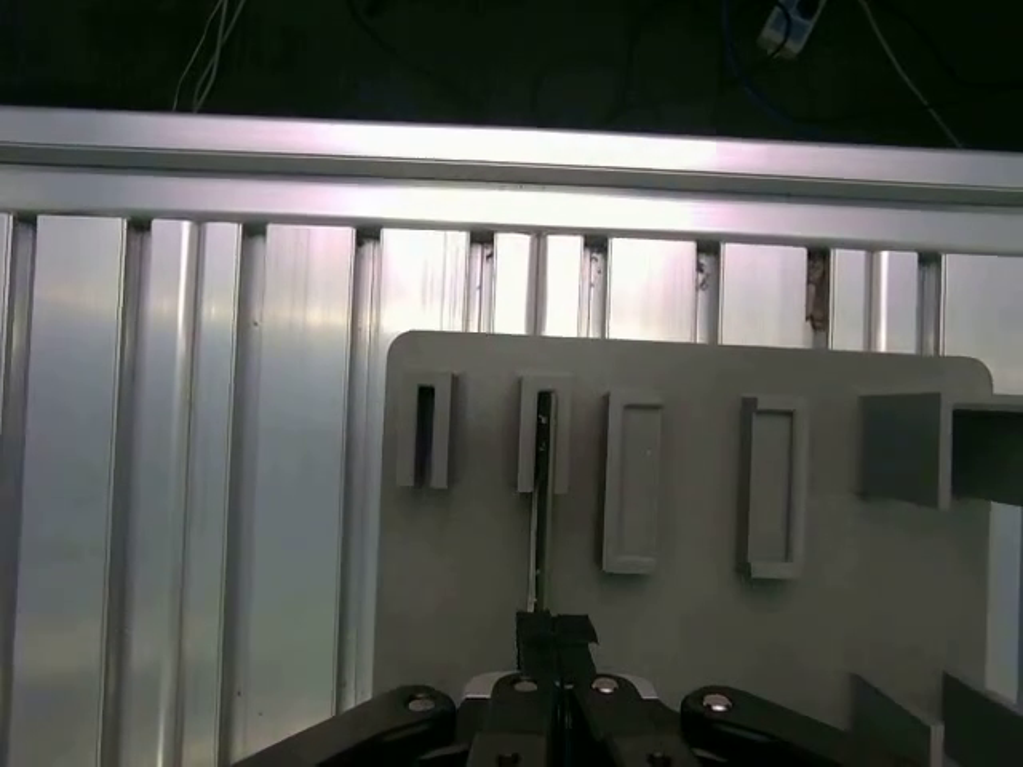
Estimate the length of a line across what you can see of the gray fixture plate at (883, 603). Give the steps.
Actual size ≈ 20.7 cm
Opposite edges: (381, 515), (986, 545)
Apparent size = √((986 - 381)² + (545 - 515)²) = 606 px
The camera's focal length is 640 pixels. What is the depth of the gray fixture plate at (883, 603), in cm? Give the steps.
Depth = focal length × actual size / apparent size = 640 × 20.7 / 606 = 21.9 cm
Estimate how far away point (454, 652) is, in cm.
21.1
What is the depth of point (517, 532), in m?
0.21
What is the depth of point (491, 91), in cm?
105.0
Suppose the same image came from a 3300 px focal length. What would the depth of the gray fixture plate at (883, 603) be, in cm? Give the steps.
Depth = focal length × actual size / apparent size = 3300 × 20.7 / 606 = 112.7 cm
